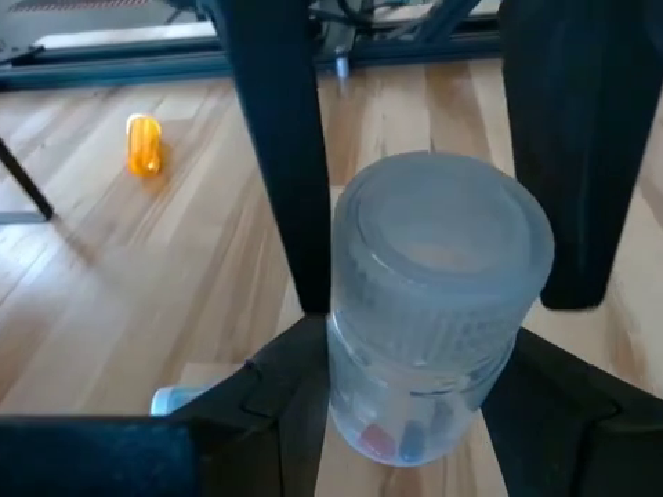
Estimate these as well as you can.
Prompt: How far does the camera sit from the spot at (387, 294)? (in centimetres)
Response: Approx. 6.4 centimeters.

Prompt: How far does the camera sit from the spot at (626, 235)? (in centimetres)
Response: Approx. 25.1 centimeters.

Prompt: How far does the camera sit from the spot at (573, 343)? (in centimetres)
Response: Approx. 20.8 centimeters.

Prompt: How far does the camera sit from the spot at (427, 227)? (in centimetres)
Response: Approx. 6.6 centimeters.

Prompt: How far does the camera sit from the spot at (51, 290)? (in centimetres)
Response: Approx. 29.3 centimeters.

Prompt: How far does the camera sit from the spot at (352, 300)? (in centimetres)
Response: Approx. 7.1 centimeters.

